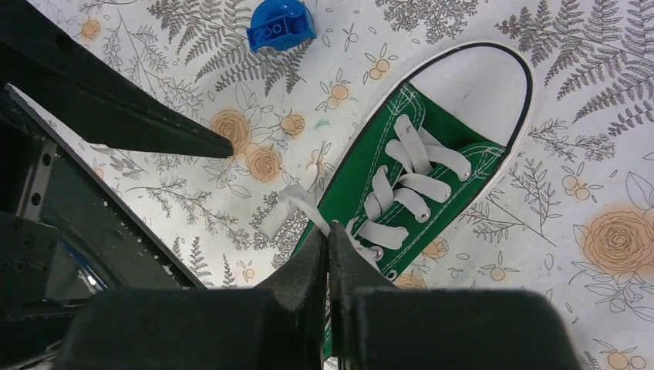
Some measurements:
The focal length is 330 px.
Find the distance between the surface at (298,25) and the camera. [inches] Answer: Maybe 9.7 in.
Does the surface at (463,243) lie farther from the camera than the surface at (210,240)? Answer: No.
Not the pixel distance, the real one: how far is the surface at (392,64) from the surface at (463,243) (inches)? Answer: Best guess: 5.5 in.
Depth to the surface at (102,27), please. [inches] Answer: 12.0 in from the camera.
